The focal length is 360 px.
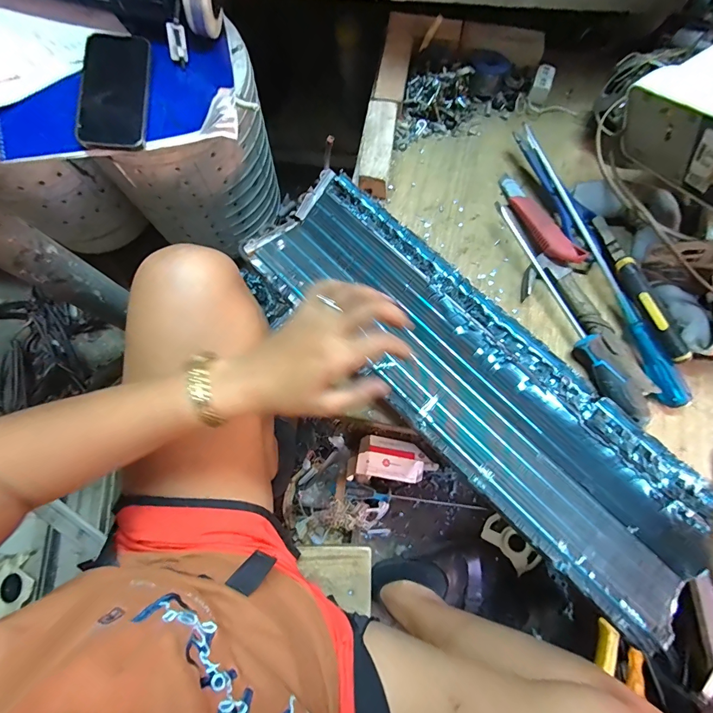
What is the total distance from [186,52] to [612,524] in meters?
0.790

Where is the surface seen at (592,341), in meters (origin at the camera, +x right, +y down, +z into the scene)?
(0.268, -0.018, 0.412)

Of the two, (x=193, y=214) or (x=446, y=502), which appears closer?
(x=193, y=214)

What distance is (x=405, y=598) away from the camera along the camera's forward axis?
0.557 meters

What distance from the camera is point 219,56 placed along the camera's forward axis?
54.0 centimetres

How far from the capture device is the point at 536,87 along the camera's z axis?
51.2cm

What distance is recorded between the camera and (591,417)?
0.375m

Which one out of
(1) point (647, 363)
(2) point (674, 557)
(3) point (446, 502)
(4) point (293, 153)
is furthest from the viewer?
(4) point (293, 153)

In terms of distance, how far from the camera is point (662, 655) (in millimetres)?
536

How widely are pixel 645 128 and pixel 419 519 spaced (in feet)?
2.213

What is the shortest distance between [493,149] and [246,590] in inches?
24.06

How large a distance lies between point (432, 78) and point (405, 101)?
44 mm

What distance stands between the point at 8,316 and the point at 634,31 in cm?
134.7

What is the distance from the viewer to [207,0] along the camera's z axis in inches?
18.22

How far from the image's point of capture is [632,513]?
1.218ft

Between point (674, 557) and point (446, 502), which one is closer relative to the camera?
point (674, 557)

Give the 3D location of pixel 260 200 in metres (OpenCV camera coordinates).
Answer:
(-0.188, -0.306, 0.712)

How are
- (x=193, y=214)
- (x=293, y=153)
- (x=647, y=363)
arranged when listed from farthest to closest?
1. (x=293, y=153)
2. (x=193, y=214)
3. (x=647, y=363)

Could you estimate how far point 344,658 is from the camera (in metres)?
0.401

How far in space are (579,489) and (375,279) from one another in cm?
32.0

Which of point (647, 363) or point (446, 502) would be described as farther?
point (446, 502)

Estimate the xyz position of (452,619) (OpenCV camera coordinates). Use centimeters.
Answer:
(12.5, 34.1, 47.0)

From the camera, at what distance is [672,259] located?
0.415 metres
